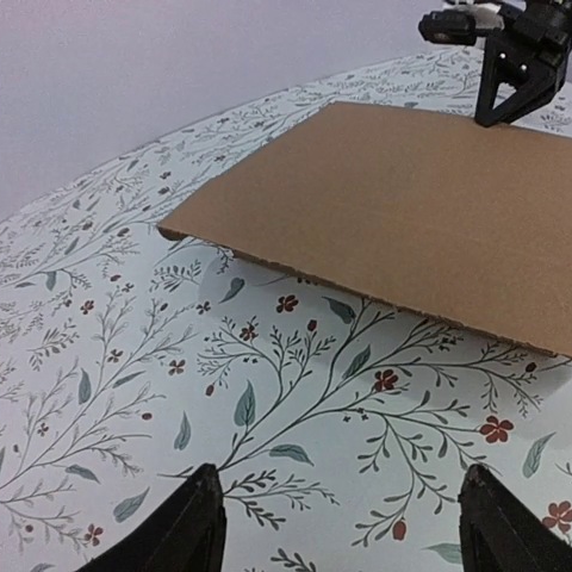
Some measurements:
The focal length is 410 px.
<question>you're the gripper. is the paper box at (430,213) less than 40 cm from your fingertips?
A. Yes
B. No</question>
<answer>A. Yes</answer>
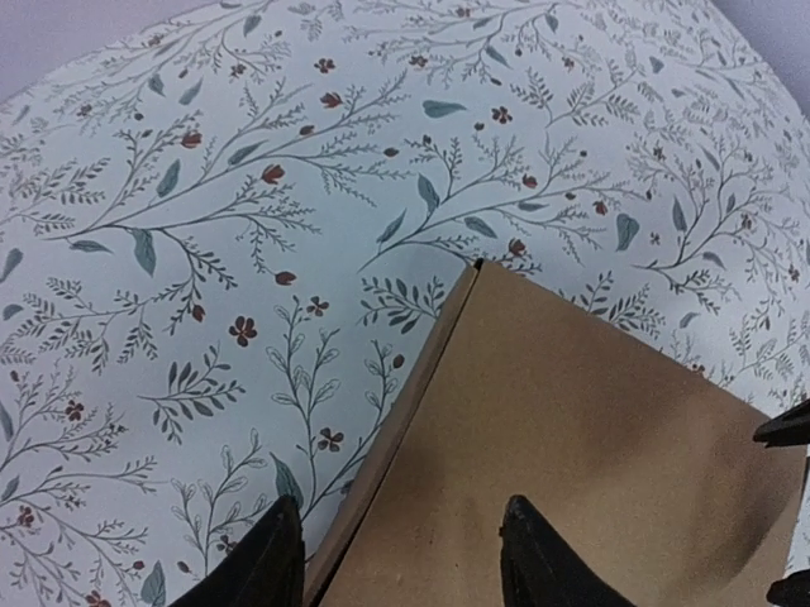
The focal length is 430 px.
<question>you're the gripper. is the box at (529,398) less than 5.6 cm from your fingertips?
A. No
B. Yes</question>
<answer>A. No</answer>
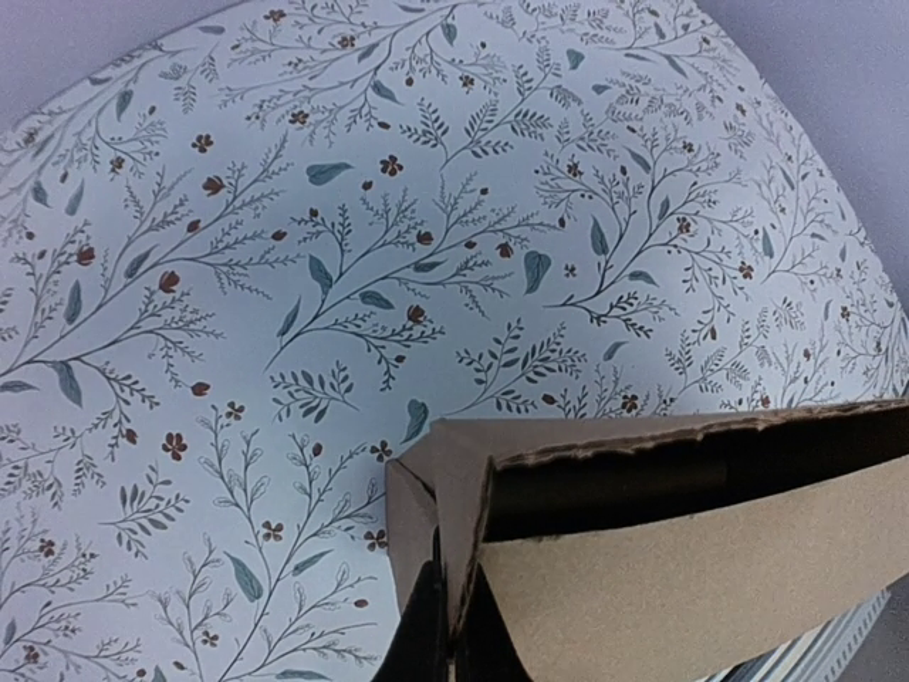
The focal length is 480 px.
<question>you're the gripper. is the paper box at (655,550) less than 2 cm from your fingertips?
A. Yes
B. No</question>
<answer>B. No</answer>
